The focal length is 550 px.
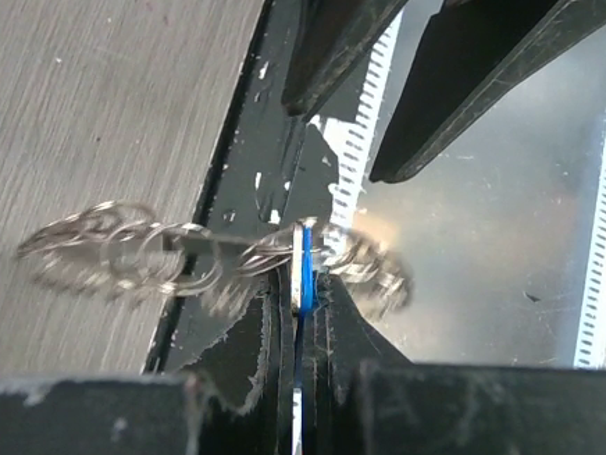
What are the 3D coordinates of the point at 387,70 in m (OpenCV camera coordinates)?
(0.081, -0.152, 0.522)

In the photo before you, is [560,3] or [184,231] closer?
[560,3]

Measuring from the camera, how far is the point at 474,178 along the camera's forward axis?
567 mm

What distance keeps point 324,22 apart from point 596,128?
650 mm

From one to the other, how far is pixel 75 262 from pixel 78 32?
0.542ft

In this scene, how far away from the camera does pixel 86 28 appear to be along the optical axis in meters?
0.395

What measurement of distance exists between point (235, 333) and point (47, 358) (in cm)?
32.4

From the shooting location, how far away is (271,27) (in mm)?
466

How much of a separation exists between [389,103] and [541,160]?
219 mm

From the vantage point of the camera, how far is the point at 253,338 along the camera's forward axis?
3.72 inches

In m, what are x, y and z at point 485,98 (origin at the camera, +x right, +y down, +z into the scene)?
(0.049, -0.035, 0.144)

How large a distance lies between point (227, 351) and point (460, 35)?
12.0 cm

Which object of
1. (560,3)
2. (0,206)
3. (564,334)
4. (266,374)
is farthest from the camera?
(564,334)

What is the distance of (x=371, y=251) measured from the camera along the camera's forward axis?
0.491 metres

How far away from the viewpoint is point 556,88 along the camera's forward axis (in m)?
0.641

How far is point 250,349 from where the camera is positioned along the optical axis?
90mm

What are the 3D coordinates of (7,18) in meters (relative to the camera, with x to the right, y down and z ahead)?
(-0.202, -0.143, 0.371)

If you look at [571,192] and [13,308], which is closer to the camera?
[13,308]

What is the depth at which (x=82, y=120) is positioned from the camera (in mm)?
391

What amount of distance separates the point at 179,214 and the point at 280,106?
0.422 feet

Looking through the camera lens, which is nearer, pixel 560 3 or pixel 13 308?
pixel 560 3

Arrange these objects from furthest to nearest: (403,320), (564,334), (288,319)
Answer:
(564,334) > (403,320) > (288,319)

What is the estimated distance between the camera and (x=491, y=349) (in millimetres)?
565
